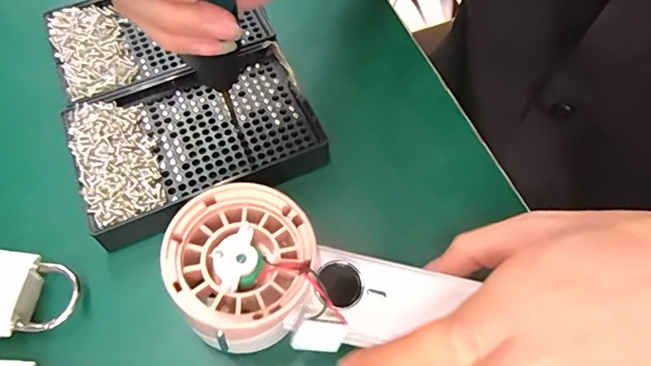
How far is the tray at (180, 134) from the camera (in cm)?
27.7
